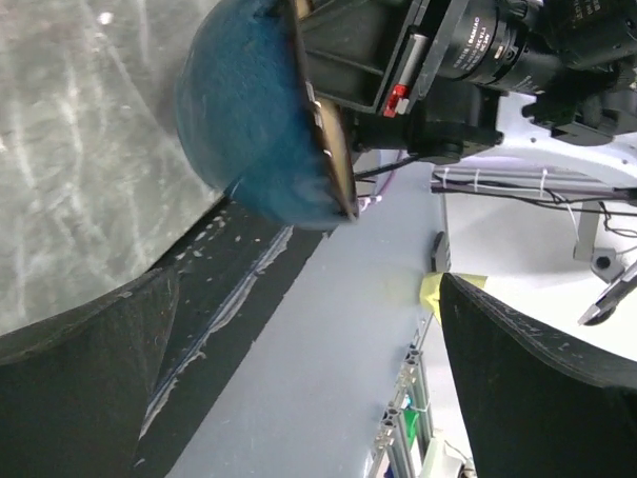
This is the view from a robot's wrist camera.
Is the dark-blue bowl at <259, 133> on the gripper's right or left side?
Left.
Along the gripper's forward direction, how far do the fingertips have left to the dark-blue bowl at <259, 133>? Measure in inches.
Approximately 2.1 inches.
